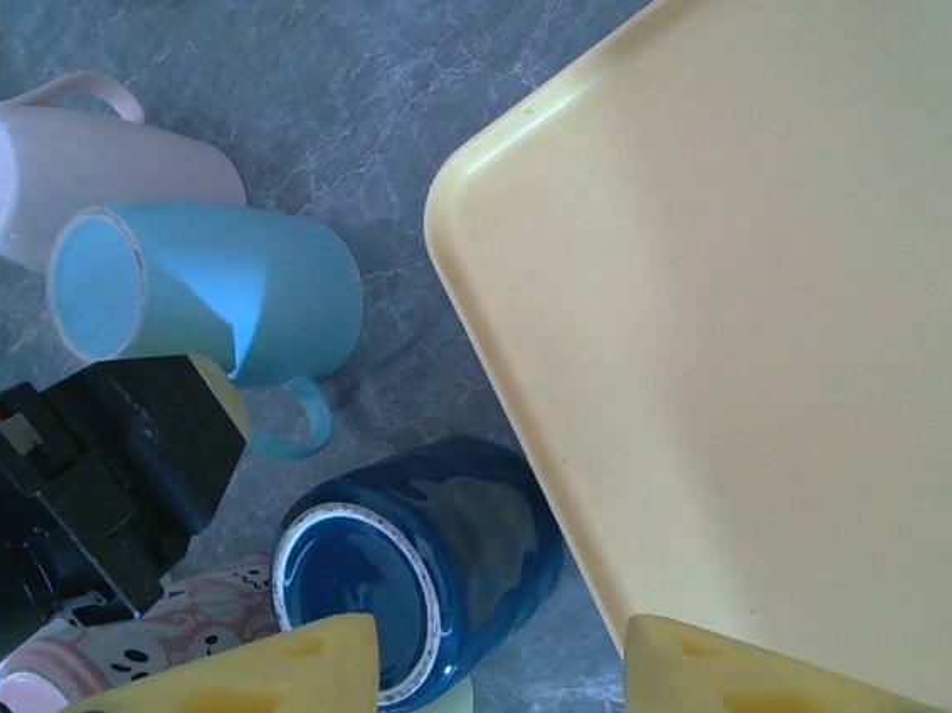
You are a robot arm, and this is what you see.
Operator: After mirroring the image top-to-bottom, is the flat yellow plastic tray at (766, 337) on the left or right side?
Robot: right
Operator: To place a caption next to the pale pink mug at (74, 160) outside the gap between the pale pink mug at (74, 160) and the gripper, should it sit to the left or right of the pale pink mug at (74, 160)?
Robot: left
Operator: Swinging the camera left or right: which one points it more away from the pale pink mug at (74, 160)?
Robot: right
